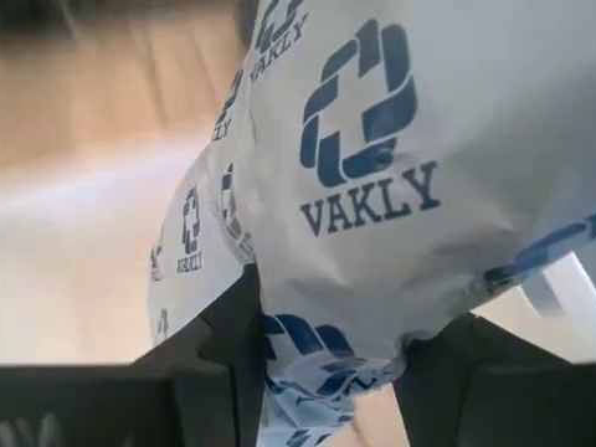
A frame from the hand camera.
[request] Which of the surface at (446, 124) and the surface at (134, 263) is at the greater distance from the camera?
[reply] the surface at (134, 263)
[request] Looking at this photo, what's the depth of the surface at (70, 22)? Measure in mm. No need to be exact. Spell it out.
[reply] four hundred eighty-two millimetres
[request] Report the depth difference of the surface at (58, 212) with respect to the surface at (246, 261). Measure in mm. No need to be exact. Spell it out.
[reply] three hundred eight millimetres
[request] Depth reading at the surface at (386, 139)? Measure in mm. No need to be exact. Spell it out.
[reply] sixty-nine millimetres
[request] What's the depth of the surface at (37, 42) in this frame? Measure in mm. No need to be exact. Spell it out.
[reply] four hundred sixty-five millimetres
